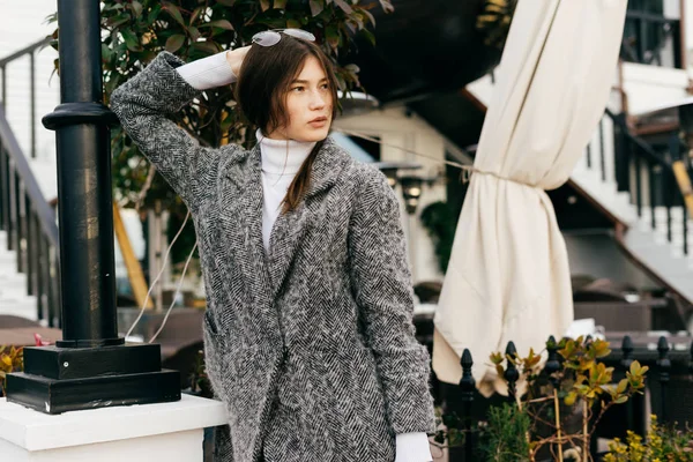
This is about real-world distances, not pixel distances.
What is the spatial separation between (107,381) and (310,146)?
639 mm

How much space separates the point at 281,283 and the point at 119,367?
0.43 metres

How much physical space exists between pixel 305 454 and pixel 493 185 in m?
1.71

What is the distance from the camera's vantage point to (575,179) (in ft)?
31.1

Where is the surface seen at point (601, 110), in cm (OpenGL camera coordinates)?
(94, 44, -307)

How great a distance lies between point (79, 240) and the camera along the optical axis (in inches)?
69.6

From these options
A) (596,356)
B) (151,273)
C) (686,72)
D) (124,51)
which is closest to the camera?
(124,51)

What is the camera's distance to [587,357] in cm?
281

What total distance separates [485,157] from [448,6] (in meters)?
0.81

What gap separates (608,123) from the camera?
10.0 meters

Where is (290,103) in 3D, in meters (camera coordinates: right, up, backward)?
(-0.11, 0.25, -1.65)

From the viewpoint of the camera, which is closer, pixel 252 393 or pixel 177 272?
pixel 252 393

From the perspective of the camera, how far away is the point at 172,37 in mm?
2238

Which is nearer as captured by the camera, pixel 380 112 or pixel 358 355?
pixel 358 355

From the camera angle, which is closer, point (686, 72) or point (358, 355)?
point (358, 355)

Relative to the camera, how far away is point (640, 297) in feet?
28.3

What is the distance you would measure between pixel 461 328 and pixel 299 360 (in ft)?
5.03

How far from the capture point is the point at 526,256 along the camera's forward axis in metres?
3.00

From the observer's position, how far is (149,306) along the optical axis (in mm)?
7461

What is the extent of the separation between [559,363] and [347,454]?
1.50 metres

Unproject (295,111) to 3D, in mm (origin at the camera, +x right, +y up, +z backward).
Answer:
(-101, 236, -1644)

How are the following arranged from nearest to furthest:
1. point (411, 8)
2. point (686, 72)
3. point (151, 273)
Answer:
point (411, 8) → point (151, 273) → point (686, 72)

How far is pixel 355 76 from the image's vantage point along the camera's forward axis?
269 centimetres
